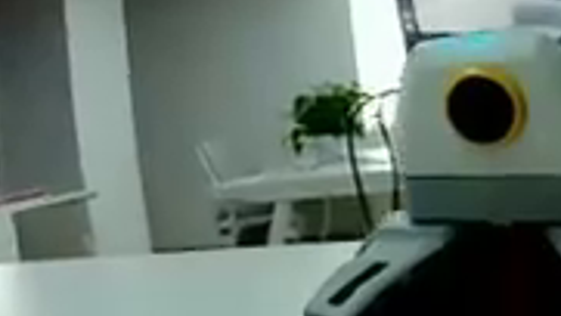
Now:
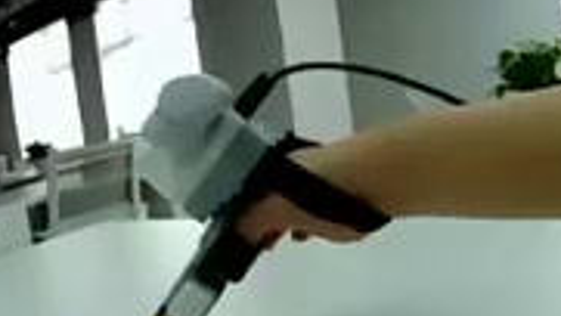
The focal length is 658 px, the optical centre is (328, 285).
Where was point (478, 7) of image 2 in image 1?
[272, 57]
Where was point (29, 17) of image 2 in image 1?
out of view
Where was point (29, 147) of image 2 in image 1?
out of view
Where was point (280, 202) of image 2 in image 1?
moved
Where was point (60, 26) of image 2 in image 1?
out of view
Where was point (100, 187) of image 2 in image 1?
out of view
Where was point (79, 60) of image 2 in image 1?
out of view
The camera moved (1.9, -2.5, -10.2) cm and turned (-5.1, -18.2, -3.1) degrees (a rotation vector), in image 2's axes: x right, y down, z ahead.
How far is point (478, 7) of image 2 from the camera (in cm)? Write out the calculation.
In image 1: (272, 57)
Lens distortion: too large to triangulate
Estimated depth ≈ 456.8 cm
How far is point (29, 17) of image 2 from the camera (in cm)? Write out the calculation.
In image 1: out of view, so can't triangulate
Estimated depth ≈ 568.3 cm
